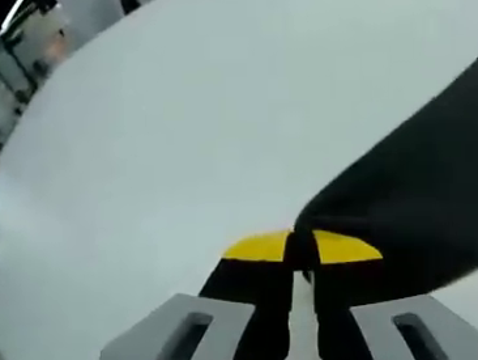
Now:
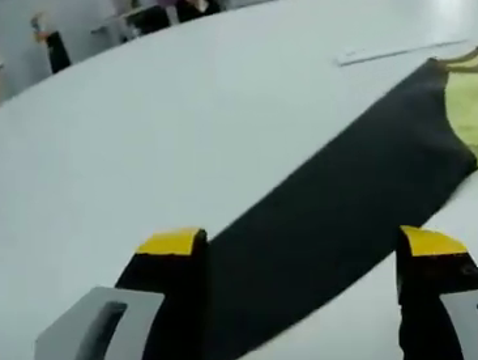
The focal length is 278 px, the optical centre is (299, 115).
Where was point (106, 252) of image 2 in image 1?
[217, 187]
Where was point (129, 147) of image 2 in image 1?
[235, 63]
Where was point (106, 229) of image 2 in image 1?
[215, 159]
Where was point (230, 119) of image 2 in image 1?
[360, 25]
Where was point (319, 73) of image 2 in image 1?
out of view
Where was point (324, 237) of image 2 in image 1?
out of view
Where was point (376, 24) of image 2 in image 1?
out of view
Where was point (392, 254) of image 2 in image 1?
out of view
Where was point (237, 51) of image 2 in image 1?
out of view
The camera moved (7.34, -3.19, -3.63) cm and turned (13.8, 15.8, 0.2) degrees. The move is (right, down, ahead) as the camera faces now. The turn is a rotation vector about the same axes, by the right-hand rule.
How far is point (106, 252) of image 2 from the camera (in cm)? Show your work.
In image 1: (217, 187)
Lens distortion: too large to triangulate
Depth by eye ≈ 19.8 cm
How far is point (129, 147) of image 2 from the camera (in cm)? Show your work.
In image 1: (235, 63)
Lens distortion: too large to triangulate
Depth by eye ≈ 34.0 cm
